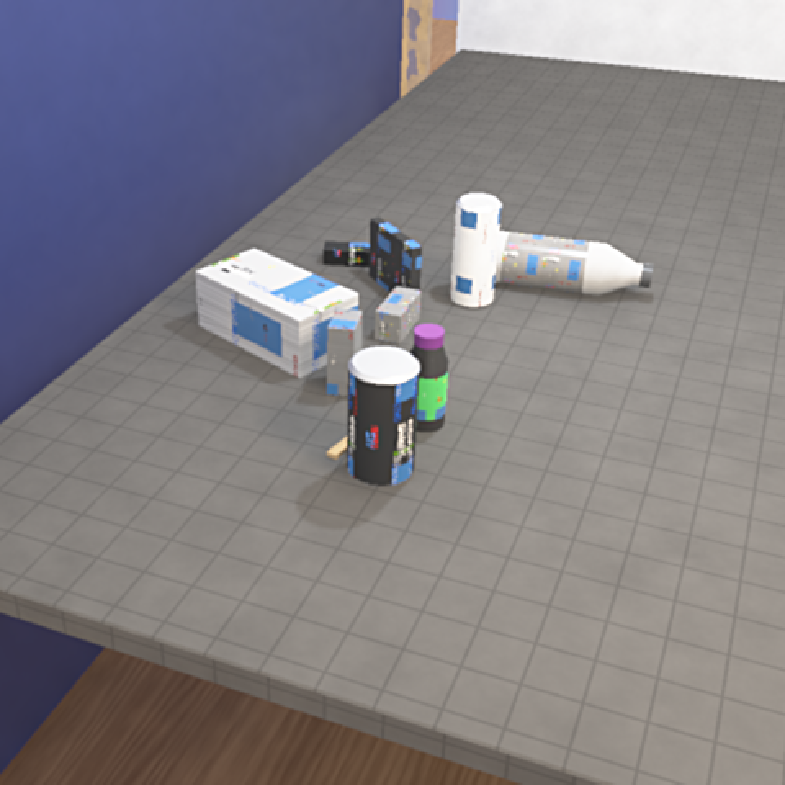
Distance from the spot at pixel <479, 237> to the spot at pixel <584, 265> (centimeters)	14.7
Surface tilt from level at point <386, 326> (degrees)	90
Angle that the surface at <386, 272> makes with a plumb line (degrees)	0
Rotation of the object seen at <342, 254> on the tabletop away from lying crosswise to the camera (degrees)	5
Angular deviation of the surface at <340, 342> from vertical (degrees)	0
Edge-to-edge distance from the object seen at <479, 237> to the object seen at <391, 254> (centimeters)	4.3
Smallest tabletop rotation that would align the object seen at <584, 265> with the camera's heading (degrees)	76
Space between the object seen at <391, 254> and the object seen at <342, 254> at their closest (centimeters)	2.0
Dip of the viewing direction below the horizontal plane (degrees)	31
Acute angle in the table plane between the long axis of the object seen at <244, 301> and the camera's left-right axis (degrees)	42
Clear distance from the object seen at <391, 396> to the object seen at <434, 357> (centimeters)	4.6
